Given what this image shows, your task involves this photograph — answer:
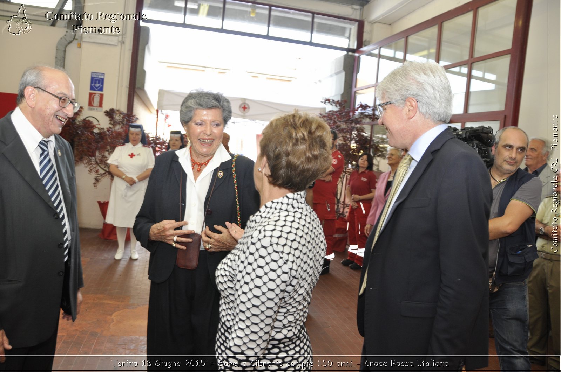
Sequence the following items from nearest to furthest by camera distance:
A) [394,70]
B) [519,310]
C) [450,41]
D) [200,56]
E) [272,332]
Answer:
[272,332]
[394,70]
[519,310]
[450,41]
[200,56]

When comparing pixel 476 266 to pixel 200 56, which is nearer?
pixel 476 266

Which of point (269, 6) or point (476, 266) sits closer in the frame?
point (476, 266)

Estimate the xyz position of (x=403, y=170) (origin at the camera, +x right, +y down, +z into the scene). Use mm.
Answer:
(587, -74, 2008)

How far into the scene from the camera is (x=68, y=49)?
8211mm

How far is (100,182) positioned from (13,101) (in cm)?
205

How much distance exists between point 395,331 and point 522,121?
16.1ft

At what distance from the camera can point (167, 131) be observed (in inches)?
830

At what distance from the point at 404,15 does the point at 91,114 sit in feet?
22.3

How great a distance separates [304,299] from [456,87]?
5.69 meters

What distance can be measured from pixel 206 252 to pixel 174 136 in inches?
203

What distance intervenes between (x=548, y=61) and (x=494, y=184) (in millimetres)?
3453

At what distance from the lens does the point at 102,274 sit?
543 cm

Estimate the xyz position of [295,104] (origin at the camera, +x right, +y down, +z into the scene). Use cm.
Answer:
(35, -194, 995)

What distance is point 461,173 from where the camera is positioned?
1.57m

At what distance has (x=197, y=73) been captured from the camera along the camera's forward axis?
69.7 feet

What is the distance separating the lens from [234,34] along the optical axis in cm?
891

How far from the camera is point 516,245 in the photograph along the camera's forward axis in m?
2.59

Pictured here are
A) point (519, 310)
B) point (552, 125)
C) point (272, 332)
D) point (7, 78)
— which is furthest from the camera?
point (7, 78)

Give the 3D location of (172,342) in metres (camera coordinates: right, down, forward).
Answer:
(-0.55, 0.80, 2.14)

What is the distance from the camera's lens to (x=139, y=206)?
6496mm

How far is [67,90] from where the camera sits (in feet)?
6.89
